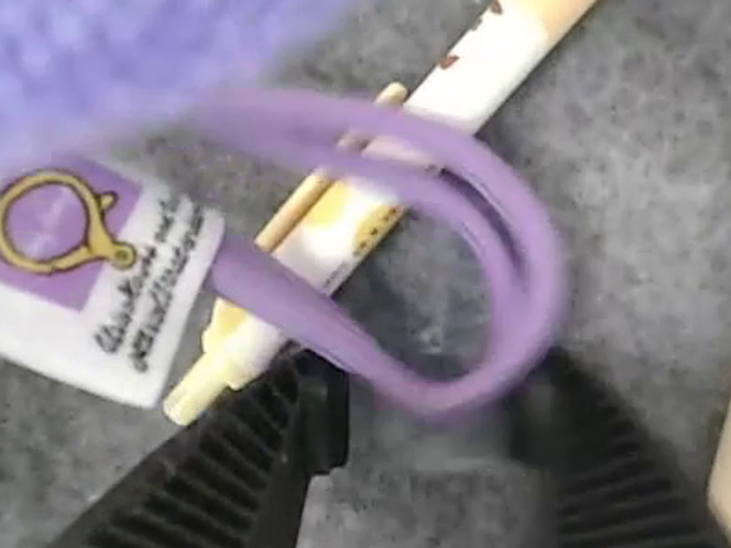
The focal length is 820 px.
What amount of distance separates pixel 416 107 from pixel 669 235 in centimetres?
4.4

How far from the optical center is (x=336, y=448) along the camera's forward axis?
0.399 feet

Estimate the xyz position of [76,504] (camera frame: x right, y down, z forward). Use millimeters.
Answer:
(-45, 36, 135)

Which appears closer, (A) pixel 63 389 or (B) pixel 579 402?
(B) pixel 579 402

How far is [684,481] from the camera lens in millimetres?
96

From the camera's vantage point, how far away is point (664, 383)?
0.12 meters

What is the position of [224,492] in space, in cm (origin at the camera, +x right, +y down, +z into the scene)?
(-1.6, 2.5, 9.9)

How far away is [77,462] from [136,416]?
1.2cm

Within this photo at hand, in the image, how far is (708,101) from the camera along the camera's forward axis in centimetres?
12.5

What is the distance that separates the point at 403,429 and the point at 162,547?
1.94 inches

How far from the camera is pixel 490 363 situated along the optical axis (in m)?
0.13

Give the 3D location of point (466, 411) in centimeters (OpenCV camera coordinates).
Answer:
(1.5, 2.1, 12.6)

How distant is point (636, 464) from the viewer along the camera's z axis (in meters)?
0.10

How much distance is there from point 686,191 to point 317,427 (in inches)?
2.61

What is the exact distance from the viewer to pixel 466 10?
0.13 meters

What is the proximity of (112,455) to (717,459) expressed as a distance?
92mm

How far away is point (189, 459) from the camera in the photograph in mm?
103

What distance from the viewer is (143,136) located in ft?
0.45
